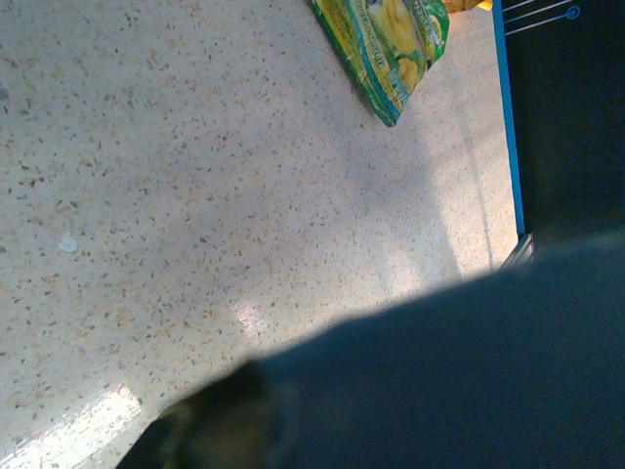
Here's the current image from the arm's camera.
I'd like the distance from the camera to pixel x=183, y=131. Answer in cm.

22.5 cm.

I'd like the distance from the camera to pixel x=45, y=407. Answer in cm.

17.9 cm.

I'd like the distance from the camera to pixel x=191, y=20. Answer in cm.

22.8 cm.

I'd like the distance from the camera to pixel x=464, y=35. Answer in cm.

50.6 cm.

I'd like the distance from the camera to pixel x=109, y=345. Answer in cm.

19.9 cm.

